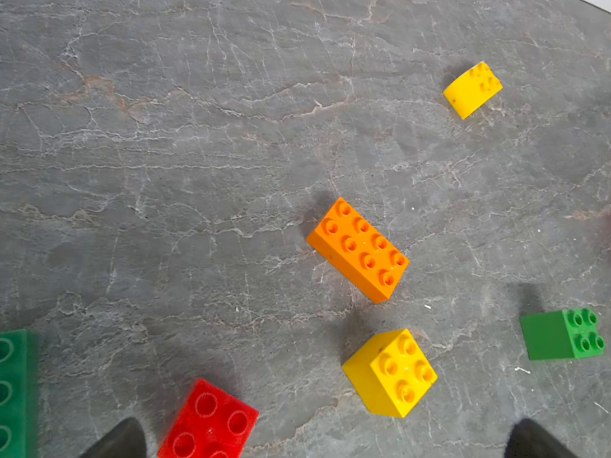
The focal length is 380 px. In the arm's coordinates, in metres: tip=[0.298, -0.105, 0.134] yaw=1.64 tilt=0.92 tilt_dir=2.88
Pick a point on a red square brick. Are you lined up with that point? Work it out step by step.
Red square brick: at (209, 434)
Going straight down, the gripper lands at: (252, 409)
Offset right in the picture ≈ -0.018 m
Offset up in the picture ≈ -0.008 m
Picture right, in the arm's axes = (cos(yaw), sin(yaw)) = (cos(1.64), sin(1.64)) = (-0.069, 0.998)
Picture up, in the arm's axes = (-sin(yaw), cos(yaw)) = (-0.998, -0.069)
Move = offset right × picture right + offset up × picture up = -0.018 × (-0.069, 0.998) + (-0.008) × (-0.998, -0.069) = (0.009, -0.017) m
New position = tip + move = (0.298, -0.105) + (0.009, -0.017) = (0.307, -0.122) m
Distance to move = √(0.009² + (-0.017)²) = 0.019 m
Lined up (within 0.02 m)? 0.019 < 0.02, so yes
